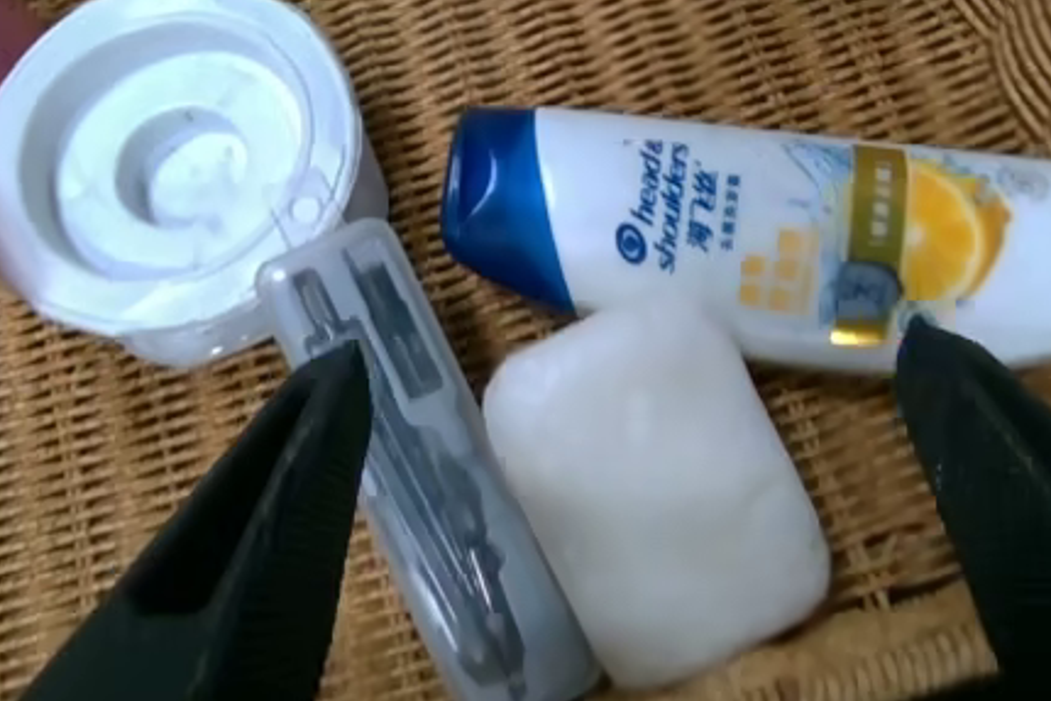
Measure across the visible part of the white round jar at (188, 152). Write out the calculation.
Real size ≈ 10.1 cm
Edges: (37, 307), (312, 26)
Size in the image = √((312 − 37)² + (307 − 26)²) = 393 px
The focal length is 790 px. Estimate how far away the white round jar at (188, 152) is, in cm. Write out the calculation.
Depth = focal length × real size / size in the image = 790 × 10.1 / 393 = 20.3 cm
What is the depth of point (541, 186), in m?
0.193
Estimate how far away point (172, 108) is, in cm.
21.6
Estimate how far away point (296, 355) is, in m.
0.189
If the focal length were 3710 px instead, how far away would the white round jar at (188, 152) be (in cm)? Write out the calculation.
Depth = focal length × real size / size in the image = 3710 × 10.1 / 393 = 95.3 cm
